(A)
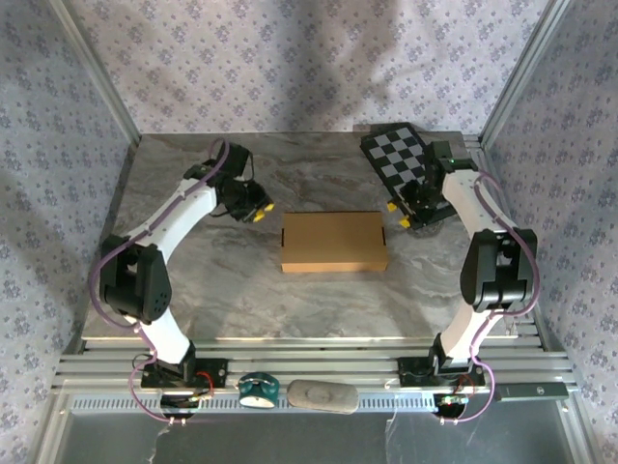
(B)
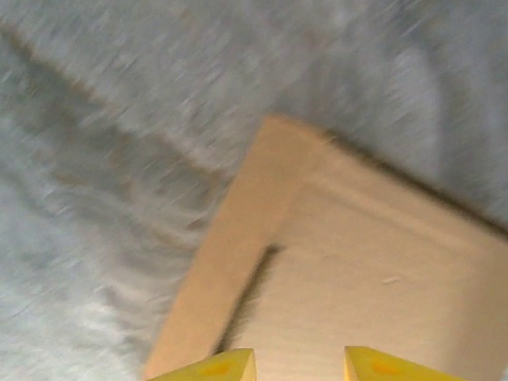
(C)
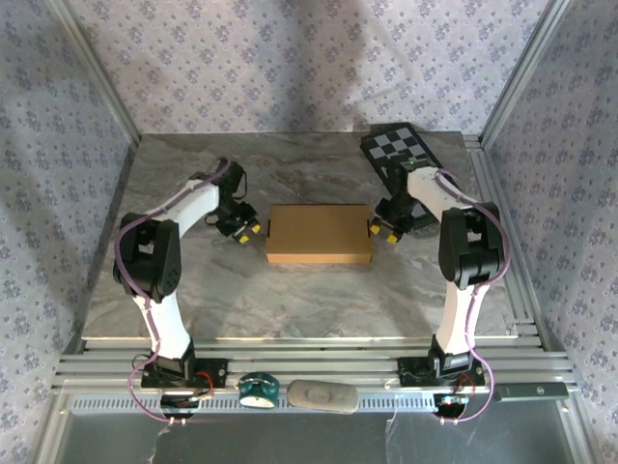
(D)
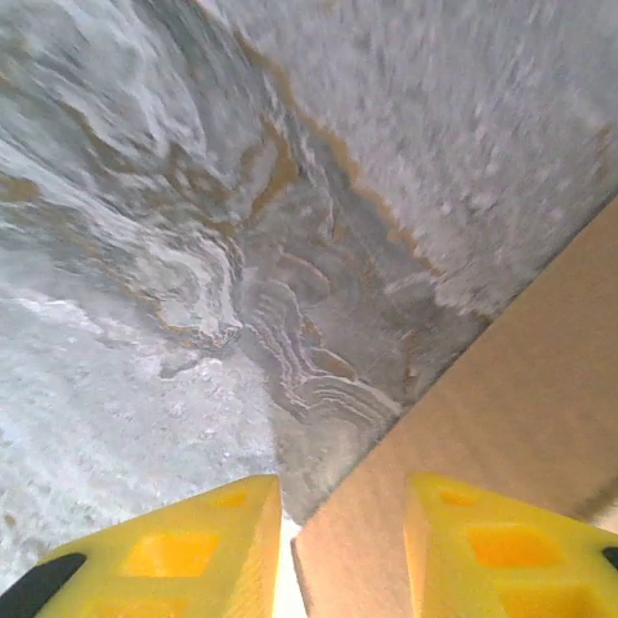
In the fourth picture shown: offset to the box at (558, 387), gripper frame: 2 inches to the right, 0 inches up, 1 inch forward
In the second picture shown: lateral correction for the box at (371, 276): Right
